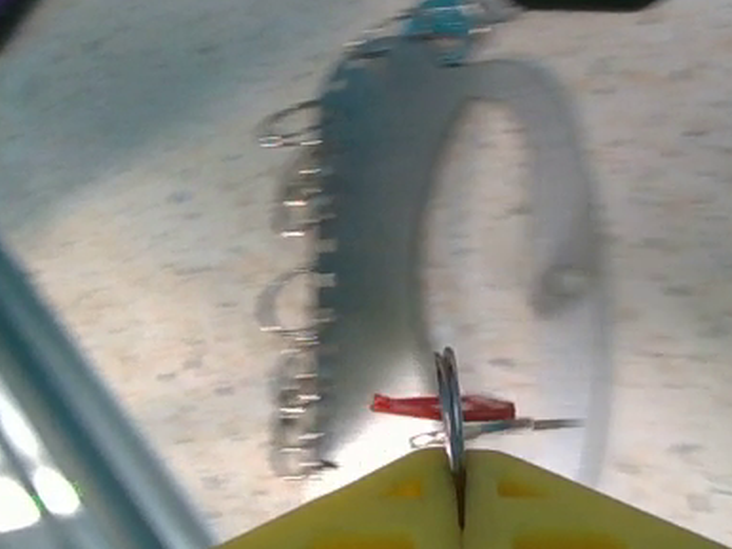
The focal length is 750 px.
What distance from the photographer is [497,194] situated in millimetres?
197

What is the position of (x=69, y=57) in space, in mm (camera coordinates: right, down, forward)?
(-121, -89, 313)

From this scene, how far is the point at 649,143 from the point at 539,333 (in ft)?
0.18

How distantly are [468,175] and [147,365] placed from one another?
0.13 m

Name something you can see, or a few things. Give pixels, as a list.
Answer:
- small ring [447,388]
- red key [413,407]
- keyring [394,160]

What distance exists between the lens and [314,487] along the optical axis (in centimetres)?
22.1

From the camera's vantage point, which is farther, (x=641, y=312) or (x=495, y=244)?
(x=495, y=244)

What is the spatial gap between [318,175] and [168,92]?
0.265ft

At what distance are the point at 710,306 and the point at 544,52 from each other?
3.13 inches

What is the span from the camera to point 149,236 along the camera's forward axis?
10.74 inches

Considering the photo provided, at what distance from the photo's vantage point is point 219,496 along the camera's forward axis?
0.24 metres

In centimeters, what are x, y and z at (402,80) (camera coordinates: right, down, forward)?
(1.1, -5.7, 21.7)

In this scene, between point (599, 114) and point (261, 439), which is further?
point (261, 439)

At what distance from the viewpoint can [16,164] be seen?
324mm

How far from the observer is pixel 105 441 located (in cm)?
27.9

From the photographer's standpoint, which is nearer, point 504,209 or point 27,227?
point 504,209

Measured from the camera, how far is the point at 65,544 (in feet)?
0.92

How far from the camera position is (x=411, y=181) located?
8.33 inches
